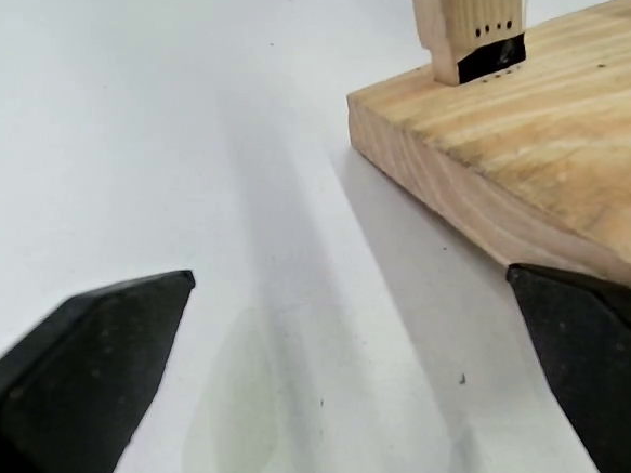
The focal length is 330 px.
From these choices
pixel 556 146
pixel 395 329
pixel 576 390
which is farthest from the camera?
pixel 395 329

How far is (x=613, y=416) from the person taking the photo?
55mm

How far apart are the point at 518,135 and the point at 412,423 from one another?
95mm

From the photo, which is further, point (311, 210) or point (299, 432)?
point (311, 210)

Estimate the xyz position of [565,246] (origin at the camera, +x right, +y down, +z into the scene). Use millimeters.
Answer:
(56, 2, 71)

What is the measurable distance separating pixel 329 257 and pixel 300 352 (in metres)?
0.04

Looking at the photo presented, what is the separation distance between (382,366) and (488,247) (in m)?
0.05

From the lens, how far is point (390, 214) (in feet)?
0.51

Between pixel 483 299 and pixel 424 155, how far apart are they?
62 millimetres

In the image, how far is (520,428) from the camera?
98 mm

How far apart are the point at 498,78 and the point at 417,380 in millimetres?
121

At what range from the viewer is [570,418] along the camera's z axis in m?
0.07

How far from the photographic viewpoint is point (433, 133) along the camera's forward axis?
0.369 ft

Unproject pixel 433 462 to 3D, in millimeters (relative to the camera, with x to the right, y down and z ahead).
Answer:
(36, 69, 93)

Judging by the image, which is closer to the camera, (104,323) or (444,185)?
(104,323)

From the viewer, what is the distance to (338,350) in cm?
11.7

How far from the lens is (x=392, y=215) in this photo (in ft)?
0.51

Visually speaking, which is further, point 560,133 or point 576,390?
point 560,133

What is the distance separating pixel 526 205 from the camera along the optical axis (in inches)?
3.05

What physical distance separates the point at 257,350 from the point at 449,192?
88 mm

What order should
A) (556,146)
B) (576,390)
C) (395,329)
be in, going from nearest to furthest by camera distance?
(576,390), (556,146), (395,329)

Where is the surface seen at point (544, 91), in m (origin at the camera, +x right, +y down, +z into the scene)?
(0.078, -0.049, 0.111)

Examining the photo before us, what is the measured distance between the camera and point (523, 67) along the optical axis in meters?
0.13
